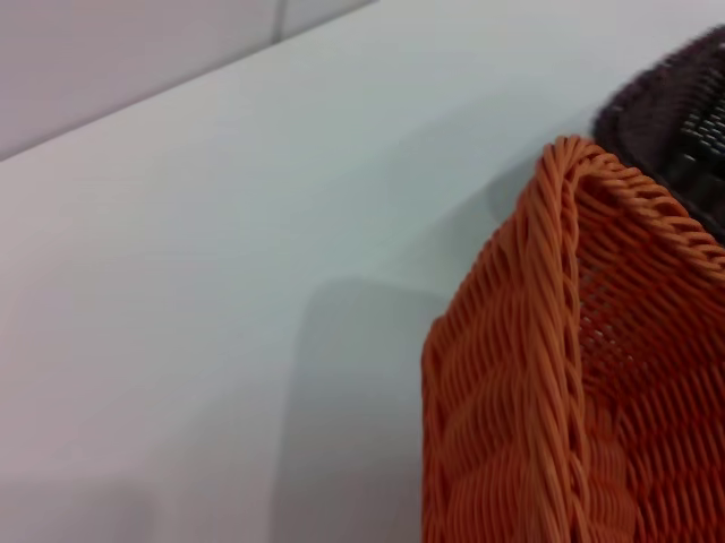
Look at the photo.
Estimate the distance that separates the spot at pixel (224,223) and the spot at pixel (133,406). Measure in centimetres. 12.8 cm.
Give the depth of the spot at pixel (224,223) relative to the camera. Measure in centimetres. 42.9 cm.
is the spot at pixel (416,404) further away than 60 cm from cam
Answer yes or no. No.
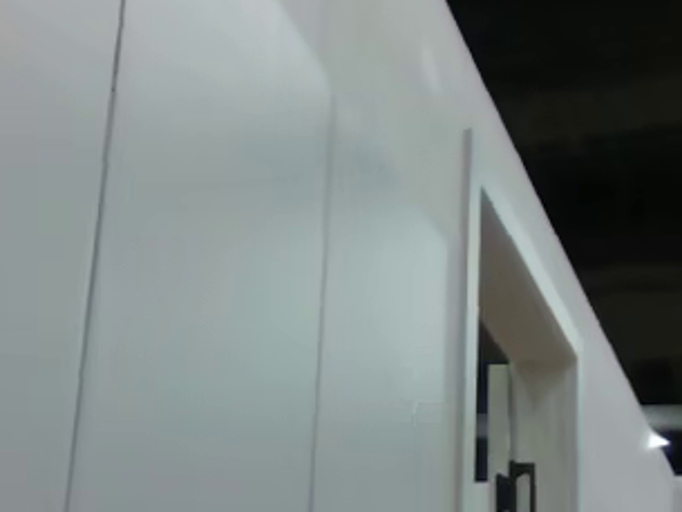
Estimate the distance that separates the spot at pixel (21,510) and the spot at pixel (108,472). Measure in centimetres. 9.8 cm.
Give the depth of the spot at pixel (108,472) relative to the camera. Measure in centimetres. 79.9 cm.
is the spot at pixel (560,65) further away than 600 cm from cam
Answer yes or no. No.
